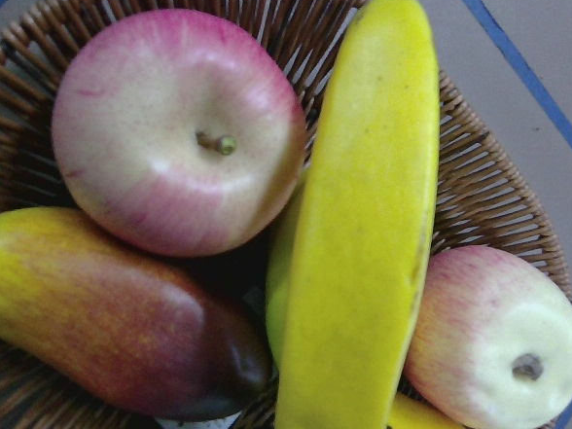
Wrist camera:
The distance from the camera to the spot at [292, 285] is 0.11 metres.
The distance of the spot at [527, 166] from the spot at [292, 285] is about 0.22 metres.
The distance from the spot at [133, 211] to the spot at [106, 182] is 0.01 metres.
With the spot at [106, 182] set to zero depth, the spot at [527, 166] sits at 0.15 metres.
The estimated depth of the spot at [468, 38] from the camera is 0.25 metres.
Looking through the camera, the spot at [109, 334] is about 0.14 metres away.
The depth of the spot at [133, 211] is 0.13 metres.
